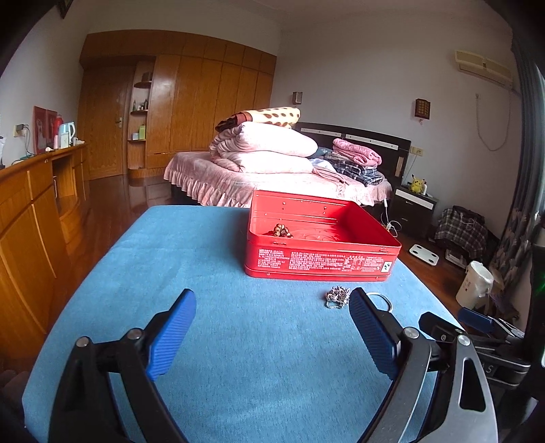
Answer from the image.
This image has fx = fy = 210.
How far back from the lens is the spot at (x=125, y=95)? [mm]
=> About 2291 millimetres.
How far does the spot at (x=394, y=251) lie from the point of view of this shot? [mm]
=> About 292 millimetres from the camera.
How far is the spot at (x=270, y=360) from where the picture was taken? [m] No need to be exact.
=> 0.18 metres or so.
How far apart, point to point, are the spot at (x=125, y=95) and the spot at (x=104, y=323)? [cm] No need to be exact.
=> Around 395 centimetres, point to point.
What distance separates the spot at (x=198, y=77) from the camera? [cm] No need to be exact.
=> Close to 257 centimetres.
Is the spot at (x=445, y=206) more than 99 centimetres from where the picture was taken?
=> yes
